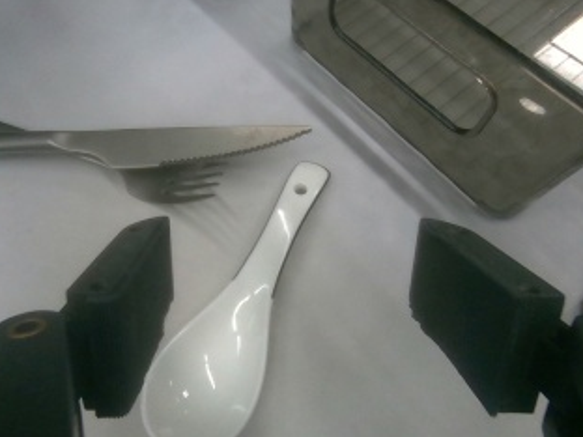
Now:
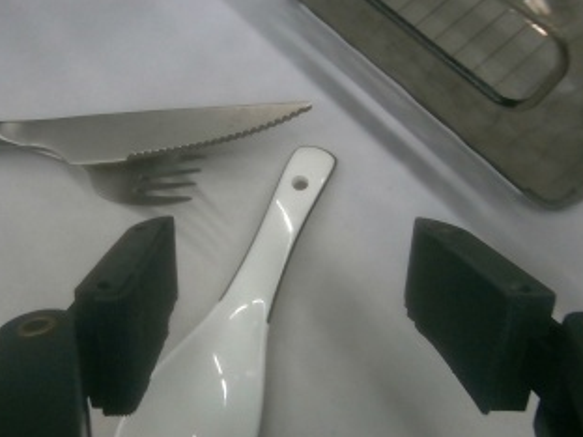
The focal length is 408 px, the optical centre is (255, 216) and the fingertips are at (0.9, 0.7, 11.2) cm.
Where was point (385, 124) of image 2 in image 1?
[369, 147]
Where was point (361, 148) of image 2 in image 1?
[350, 165]
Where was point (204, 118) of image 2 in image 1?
[225, 135]
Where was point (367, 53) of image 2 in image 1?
[356, 91]
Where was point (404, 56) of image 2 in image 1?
[385, 95]
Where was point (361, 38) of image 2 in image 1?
[352, 80]
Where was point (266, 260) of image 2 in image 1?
[270, 251]
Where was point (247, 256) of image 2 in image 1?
[255, 248]
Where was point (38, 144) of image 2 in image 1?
[84, 150]
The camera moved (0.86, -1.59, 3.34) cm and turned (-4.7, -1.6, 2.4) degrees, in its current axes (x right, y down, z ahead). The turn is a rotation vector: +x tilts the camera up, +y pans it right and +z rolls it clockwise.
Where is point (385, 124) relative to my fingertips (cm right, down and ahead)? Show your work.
Match in image 1: (369, 147)
Lens distortion: small
Corrected for the turn = (369, 147) rotated by (4.7, 1.6, -2.4) degrees = (380, 106)
Parallax in y = 106 - 124 = -18 px
Pixels from centre = 106 - 216 = -110 px
Depth = (focal length * move down - pixels from centre * move ahead) / parallax = (408 * (-1.59) - (-110) * 3.34) / (-18) = (-648.72 - (-367.4)) / (-18) = -281.32 / (-18) = 15.6 cm
Right of the camera = (x - centre x) * depth / focal length = (385 - 255) * 15.6 / 408 = 5.0 cm
Down from the camera = (y - centre y) * depth / focal length = (124 - 216) * 15.6 / 408 = -3.5 cm
Offset = (right, down, depth) - fingertips = (5.0, -3.5, 15.6) - (0.9, 0.7, 11.2) = (4.1, -4.2, 4.4) cm
Is that point where the fingertips would close? no
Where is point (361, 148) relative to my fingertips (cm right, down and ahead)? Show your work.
Match in image 1: (350, 165)
Lens distortion: small
Corrected for the turn = (350, 165) rotated by (4.7, 1.6, -2.4) degrees = (361, 126)
Parallax in y = 126 - 148 = -22 px
Pixels from centre = 126 - 216 = -90 px
Depth = (focal length * move down - pixels from centre * move ahead) / parallax = (408 * (-1.59) - (-90) * 3.34) / (-22) = (-648.72 - (-300.6)) / (-22) = -348.12 / (-22) = 15.8 cm
Right of the camera = (x - centre x) * depth / focal length = (361 - 255) * 15.8 / 408 = 4.1 cm
Down from the camera = (y - centre y) * depth / focal length = (148 - 216) * 15.8 / 408 = -2.6 cm
Offset = (right, down, depth) - fingertips = (4.1, -2.6, 15.8) - (0.9, 0.7, 11.2) = (3.2, -3.3, 4.6) cm
Is that point where the fingertips would close? no
